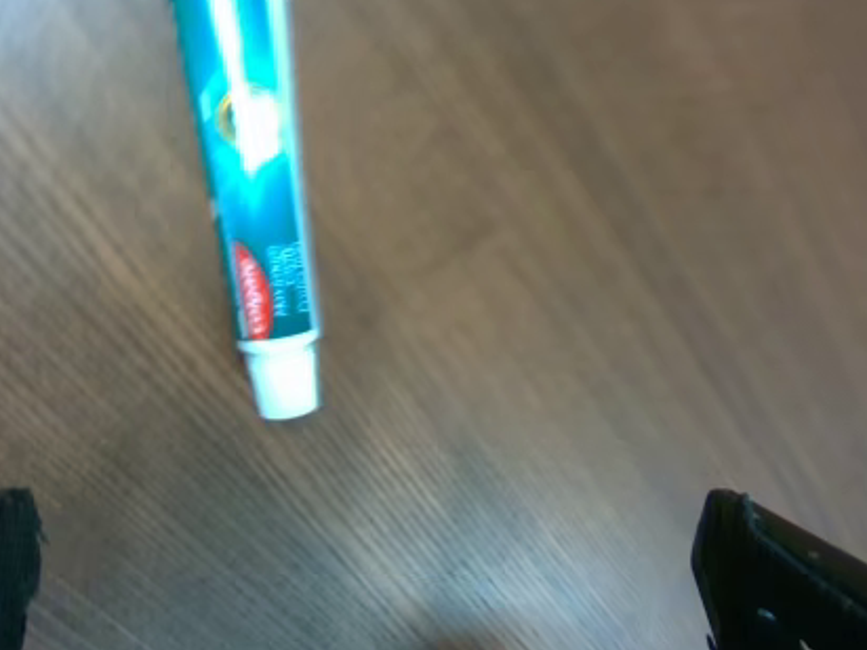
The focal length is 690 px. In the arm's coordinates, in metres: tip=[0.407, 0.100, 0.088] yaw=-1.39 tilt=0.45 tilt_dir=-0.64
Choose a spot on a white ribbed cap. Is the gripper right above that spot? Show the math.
White ribbed cap: pixel (283, 371)
Spot straight below the gripper: (254, 365)
Gap right in the picture ≈ 0.007 m
Gap up in the picture ≈ -0.002 m
Picture right, in the arm's axes = (cos(yaw), sin(yaw)) = (cos(-1.39), sin(-1.39)) = (0.180, -0.984)
Picture up, in the arm's axes = (-sin(yaw), cos(yaw)) = (0.984, 0.180)
Move = gap right × picture right + gap up × picture up = 0.007 × (0.180, -0.984) + (-0.002) × (0.984, 0.180) = (-0.001, -0.007) m
Goal = tip + move = (0.407, 0.100) + (-0.001, -0.007) = (0.406, 0.093) m
Distance to move = √((-0.001)² + (-0.007)²) = 0.007 m
Lined up (within 0.02 m)? 0.007 < 0.02, so yes
